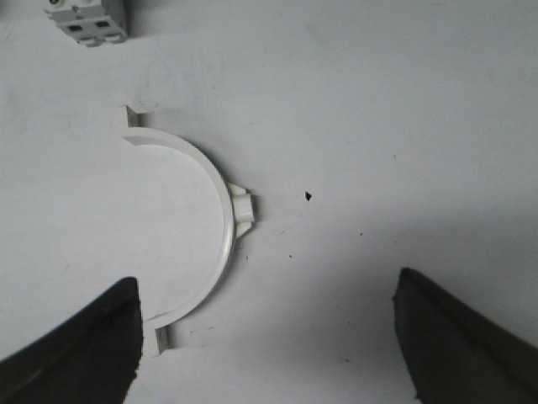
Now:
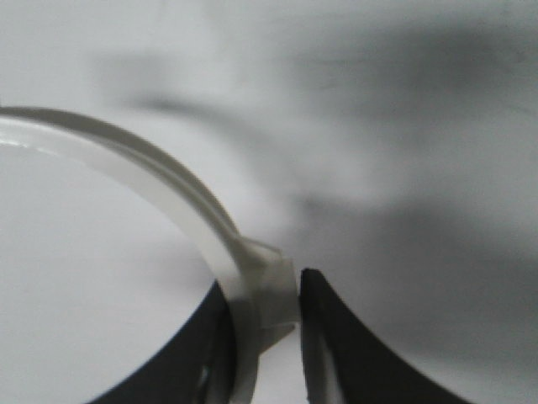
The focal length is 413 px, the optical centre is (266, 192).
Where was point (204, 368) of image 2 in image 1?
on the gripper
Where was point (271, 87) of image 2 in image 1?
[40, 134]
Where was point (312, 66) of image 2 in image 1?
[60, 121]
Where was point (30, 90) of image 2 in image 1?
out of view
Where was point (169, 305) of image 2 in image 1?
out of view
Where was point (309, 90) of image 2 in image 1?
[59, 133]
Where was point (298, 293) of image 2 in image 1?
on the gripper
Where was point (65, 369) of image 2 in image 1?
out of view
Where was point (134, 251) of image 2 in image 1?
out of view
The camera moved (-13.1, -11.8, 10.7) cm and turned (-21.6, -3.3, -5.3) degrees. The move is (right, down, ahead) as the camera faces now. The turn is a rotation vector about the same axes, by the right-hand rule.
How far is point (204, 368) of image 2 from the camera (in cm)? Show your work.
Match in image 1: it moves with the camera, so can't triangulate
Estimated depth ≈ 7.1 cm
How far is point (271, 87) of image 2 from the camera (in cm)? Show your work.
Match in image 1: (40, 134)
Lens distortion: small
With the camera's turn undone = (40, 134) rotated by (21.6, 3.3, 5.3) degrees = (55, -61)
Shift in x = 55 - 271 = -216 px
Pixels from centre = 55 - 266 = -211 px
Depth = (focal length × move right - pixels from centre × move ahead) / shift = (413 × (-13.1) - (-211) × 10.7) / (-216) = (-5410.3 - (-2257.7)) / (-216) = -3152.6 / (-216) = 14.6 cm
